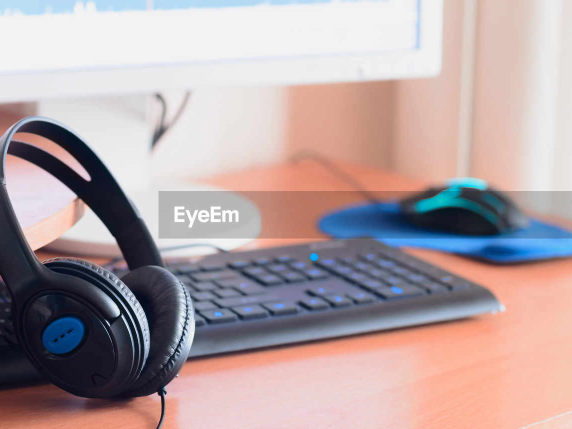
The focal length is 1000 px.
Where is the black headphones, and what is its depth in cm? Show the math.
Position in the image: (82, 292)
Edge pixels: (2, 136), (149, 394)
Size in pixels = sqrt((149 - 2)**2 + (394 - 136)**2) = 297 px
Actual size ~ 17.5 cm
Depth = focal length * actual size / size in pixels = 1000 * 17.5 / 297 = 58.9 cm
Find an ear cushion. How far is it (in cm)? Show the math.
Position in the image: (162, 325)
Edge pixels: (161, 267), (162, 385)
Size in pixels = sqrt((162 - 161)**2 + (385 - 267)**2) = 118 px
Actual size ~ 7.3 cm
Depth = focal length * actual size / size in pixels = 1000 * 7.3 / 118 = 61.9 cm
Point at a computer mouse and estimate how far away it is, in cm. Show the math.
Position in the image: (464, 208)
Edge pixels: (400, 203), (527, 218)
Size in pixels = sqrt((527 - 400)**2 + (218 - 203)**2) = 128 px
Actual size ~ 13.2 cm
Depth = focal length * actual size / size in pixels = 1000 * 13.2 / 128 = 103.1 cm
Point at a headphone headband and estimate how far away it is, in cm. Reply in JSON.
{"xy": [85, 189], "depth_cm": 69.3}
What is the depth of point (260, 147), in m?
1.412
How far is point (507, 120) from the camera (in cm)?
120.5
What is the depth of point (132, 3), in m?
0.891
